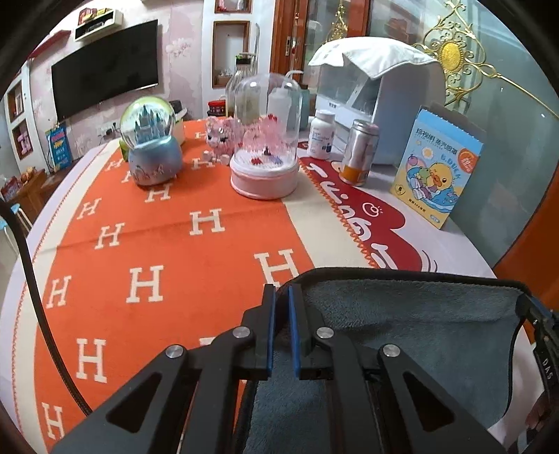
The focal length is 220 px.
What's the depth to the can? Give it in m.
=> 0.322 m
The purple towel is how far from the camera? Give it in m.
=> no purple towel in this image
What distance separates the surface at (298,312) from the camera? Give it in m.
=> 0.089 m
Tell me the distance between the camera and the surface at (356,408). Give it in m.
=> 0.041 m
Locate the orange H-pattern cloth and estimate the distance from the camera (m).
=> (146,244), 0.235 m
